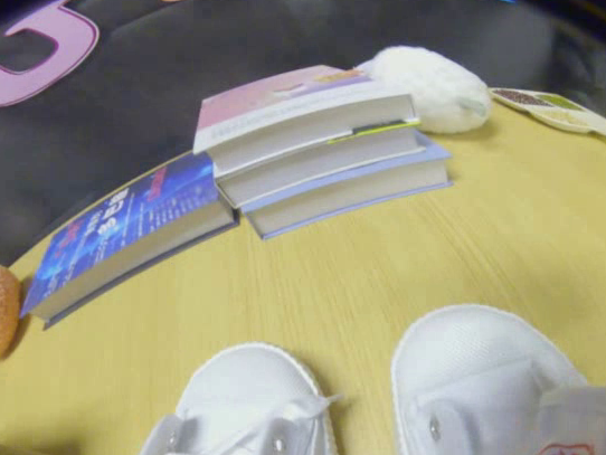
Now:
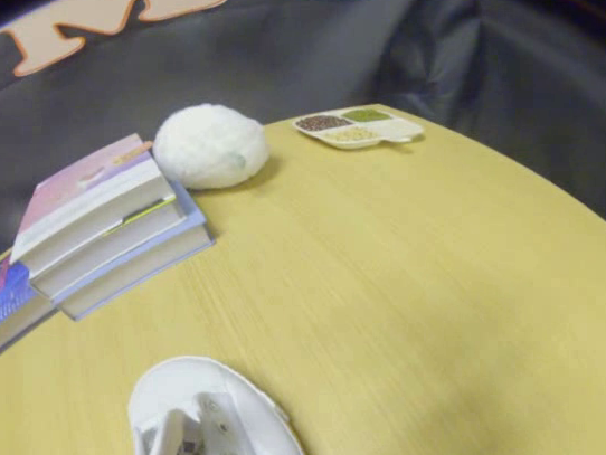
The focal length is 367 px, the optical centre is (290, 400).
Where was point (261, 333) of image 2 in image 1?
[532, 295]
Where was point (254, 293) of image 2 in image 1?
[515, 247]
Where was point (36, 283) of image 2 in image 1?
[222, 183]
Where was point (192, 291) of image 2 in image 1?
[435, 228]
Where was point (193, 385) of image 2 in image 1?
[499, 339]
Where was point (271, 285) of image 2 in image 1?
[533, 243]
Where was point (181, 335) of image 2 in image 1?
[428, 276]
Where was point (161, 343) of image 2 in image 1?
[400, 281]
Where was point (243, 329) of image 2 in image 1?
[509, 285]
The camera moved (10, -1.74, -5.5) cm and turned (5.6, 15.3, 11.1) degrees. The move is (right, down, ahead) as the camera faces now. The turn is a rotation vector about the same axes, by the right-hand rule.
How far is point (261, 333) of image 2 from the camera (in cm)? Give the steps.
Match in image 1: (532, 295)
Lens distortion: too large to triangulate
Depth ≈ 27.0 cm
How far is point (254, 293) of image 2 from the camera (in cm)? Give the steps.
Match in image 1: (515, 247)
Lens distortion: too large to triangulate
Depth ≈ 28.8 cm
